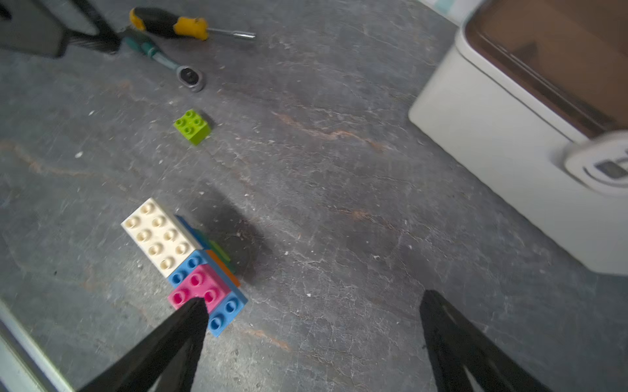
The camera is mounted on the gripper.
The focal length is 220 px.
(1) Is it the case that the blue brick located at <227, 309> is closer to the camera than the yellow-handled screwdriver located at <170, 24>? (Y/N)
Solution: Y
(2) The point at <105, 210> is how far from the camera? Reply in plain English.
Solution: The point at <105, 210> is at a depth of 27.2 centimeters.
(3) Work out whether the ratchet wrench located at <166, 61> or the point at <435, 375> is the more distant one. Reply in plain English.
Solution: Of the ratchet wrench located at <166, 61> and the point at <435, 375>, the more distant from the viewpoint is the ratchet wrench located at <166, 61>.
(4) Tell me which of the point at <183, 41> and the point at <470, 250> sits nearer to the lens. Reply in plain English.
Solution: Comparing the point at <183, 41> and the point at <470, 250>, the smaller distance from the camera belongs to the point at <470, 250>.
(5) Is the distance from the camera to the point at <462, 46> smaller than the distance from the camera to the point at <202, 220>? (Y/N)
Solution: Y
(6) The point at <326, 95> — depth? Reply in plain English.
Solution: From the lens, the point at <326, 95> is about 33.8 centimeters away.
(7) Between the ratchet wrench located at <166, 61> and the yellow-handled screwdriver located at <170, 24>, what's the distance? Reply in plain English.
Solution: Measured point to point, the ratchet wrench located at <166, 61> and the yellow-handled screwdriver located at <170, 24> are 5.3 centimeters apart.
